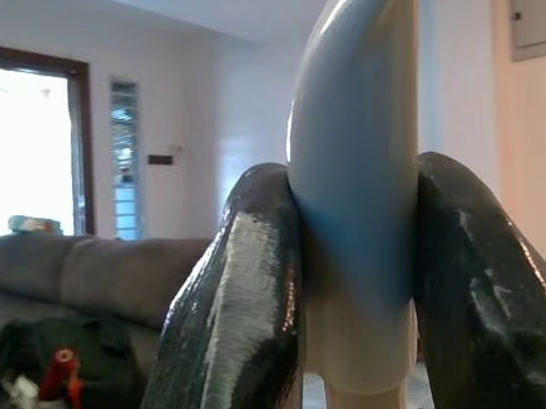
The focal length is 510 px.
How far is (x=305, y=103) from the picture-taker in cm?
7.5

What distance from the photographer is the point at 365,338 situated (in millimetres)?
91

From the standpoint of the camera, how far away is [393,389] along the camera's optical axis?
105 millimetres

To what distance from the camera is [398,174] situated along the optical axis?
7.6cm

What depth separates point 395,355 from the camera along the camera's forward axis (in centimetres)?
9.4

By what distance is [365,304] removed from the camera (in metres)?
0.087

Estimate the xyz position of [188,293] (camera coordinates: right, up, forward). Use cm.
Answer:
(-1.1, -1.1, 6.5)

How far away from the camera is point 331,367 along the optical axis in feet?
0.321

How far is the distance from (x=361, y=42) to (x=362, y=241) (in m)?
0.031

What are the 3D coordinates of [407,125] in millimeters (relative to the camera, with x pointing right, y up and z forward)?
(20, 12, 75)

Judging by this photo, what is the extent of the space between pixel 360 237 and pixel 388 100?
22mm

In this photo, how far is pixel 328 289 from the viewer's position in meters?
0.087

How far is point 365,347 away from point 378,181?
0.033 meters

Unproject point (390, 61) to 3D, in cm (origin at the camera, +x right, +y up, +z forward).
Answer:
(1.6, 2.0, 6.9)

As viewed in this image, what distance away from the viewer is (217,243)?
7.0 cm

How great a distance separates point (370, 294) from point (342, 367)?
1.9 cm

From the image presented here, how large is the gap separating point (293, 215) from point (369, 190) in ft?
0.039

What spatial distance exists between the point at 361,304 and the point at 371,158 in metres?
0.027
